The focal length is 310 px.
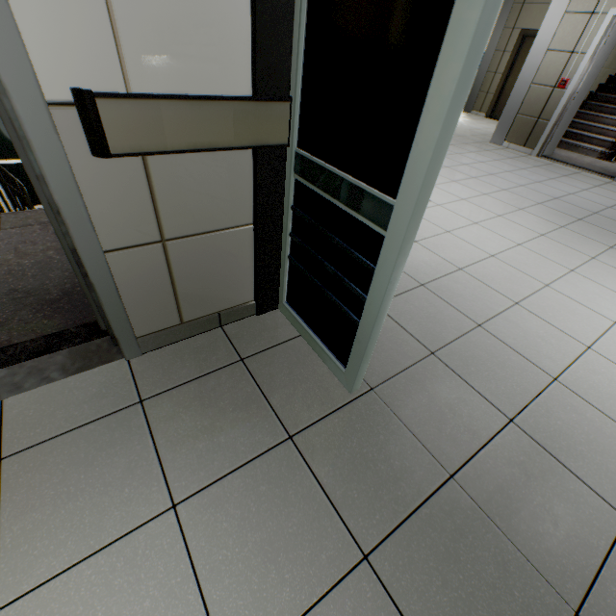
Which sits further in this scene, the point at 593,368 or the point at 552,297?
the point at 552,297

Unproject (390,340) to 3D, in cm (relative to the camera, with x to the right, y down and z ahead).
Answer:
(50, 20, 189)

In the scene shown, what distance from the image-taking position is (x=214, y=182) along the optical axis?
131 cm

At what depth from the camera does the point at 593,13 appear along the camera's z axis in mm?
5039

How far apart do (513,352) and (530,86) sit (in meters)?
6.83

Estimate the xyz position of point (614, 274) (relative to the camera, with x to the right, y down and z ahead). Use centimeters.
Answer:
(281, -30, 282)

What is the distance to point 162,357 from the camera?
1.62m

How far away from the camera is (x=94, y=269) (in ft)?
4.02

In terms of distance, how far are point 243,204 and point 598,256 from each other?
11.8 feet

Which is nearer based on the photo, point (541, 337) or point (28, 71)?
point (28, 71)

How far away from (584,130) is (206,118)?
978 cm

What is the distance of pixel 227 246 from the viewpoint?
1.54 meters

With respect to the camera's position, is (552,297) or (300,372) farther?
(552,297)

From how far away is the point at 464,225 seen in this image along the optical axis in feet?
10.8

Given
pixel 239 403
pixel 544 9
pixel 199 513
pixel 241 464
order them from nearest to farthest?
pixel 199 513, pixel 241 464, pixel 239 403, pixel 544 9

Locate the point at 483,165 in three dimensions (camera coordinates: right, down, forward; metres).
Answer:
(3.03, -2.47, 5.32)

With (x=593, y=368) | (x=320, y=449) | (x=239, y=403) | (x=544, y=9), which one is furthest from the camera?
(x=544, y=9)

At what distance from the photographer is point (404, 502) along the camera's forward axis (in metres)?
1.22

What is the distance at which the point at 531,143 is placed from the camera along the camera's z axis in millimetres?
6230

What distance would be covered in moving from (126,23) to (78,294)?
154 centimetres

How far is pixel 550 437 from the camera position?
4.93 feet

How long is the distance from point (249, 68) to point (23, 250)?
2.13 m

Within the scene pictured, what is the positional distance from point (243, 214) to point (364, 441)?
1198 millimetres
